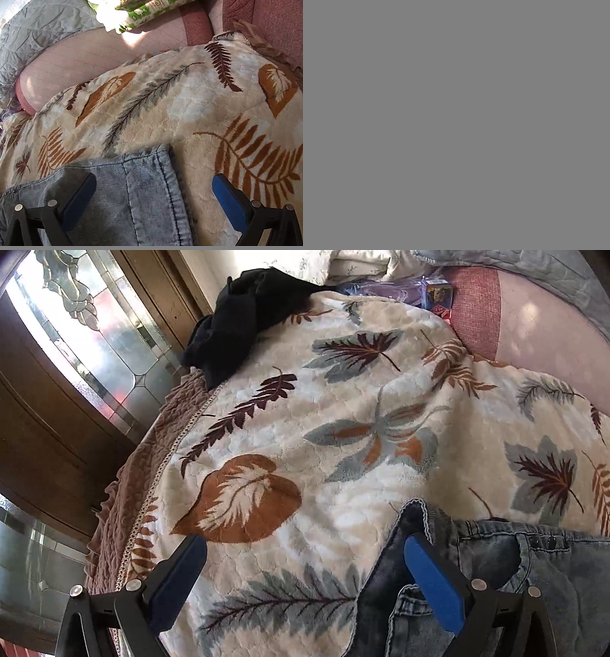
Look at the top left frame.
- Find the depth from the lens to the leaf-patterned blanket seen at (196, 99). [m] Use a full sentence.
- From where the picture was taken, the leaf-patterned blanket seen at (196, 99) is about 0.217 metres away.
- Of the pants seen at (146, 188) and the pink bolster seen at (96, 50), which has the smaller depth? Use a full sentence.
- In the comparison between the pants seen at (146, 188) and the pink bolster seen at (96, 50), the closer to the camera is the pants.
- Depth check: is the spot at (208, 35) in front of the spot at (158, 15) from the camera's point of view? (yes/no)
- No.
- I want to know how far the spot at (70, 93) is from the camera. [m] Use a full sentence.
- Along the camera's viewing axis, the spot at (70, 93) is 0.377 metres out.
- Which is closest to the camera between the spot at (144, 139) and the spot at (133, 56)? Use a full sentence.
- Weighing the spot at (144, 139) against the spot at (133, 56) for camera distance, the nearer is the spot at (144, 139).
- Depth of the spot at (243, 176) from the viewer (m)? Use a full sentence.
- The distance from the camera to the spot at (243, 176) is 0.136 metres.
